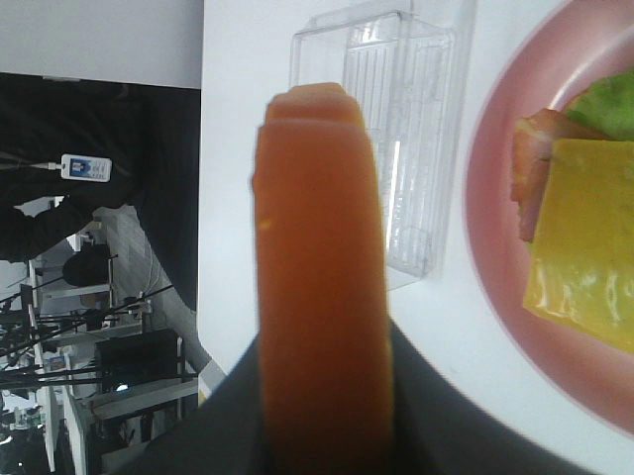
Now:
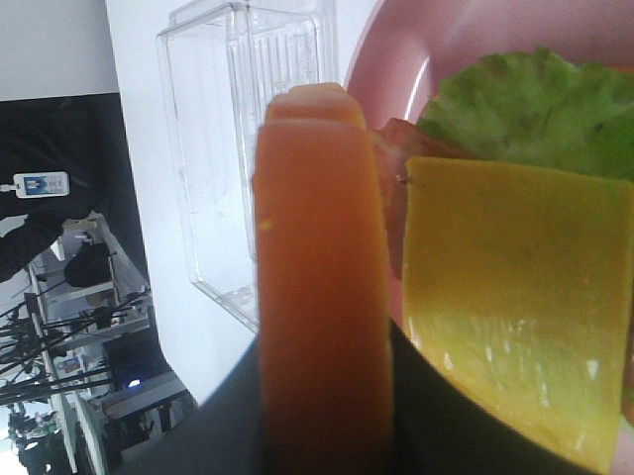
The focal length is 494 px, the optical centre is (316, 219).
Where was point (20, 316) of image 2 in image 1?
[12, 307]
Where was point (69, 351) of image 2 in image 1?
[59, 348]
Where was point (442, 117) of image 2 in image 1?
[588, 109]
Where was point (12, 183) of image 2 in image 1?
[59, 162]
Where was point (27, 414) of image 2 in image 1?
[6, 407]
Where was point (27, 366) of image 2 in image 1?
[12, 359]
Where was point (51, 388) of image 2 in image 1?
[40, 380]
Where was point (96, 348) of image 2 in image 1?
[85, 349]
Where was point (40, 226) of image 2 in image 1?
[73, 210]
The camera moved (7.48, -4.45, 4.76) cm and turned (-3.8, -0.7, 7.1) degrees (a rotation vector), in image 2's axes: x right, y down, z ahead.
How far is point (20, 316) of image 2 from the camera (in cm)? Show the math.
In image 1: (12, 307)
Lens distortion: small
With the camera's turn undone = (12, 307) rotated by (3.8, 0.7, -7.1) degrees = (35, 309)
Parallax in x = 35 − 20 = 15 px
Pixels from centre = 35 − 316 = -281 px
Depth = (focal length × move right − pixels from centre × move ahead) ÷ parallax = (494 × 7.48 − (-281) × 4.76) ÷ 15 = (3695.12 − (-1337.56)) ÷ 15 = 5032.68 ÷ 15 = 335.5 cm
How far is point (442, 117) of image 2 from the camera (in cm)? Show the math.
In image 1: (588, 109)
Lens distortion: small
With the camera's turn undone = (588, 109) rotated by (3.8, 0.7, -7.1) degrees = (583, 39)
Parallax in x = 583 − 442 = 141 px
Pixels from centre = 583 − 316 = 267 px
Depth = (focal length × move right − pixels from centre × move ahead) ÷ parallax = (494 × 7.48 − 267 × 4.76) ÷ 141 = (3695.12 − 1270.92) ÷ 141 = 2424.2 ÷ 141 = 17.2 cm
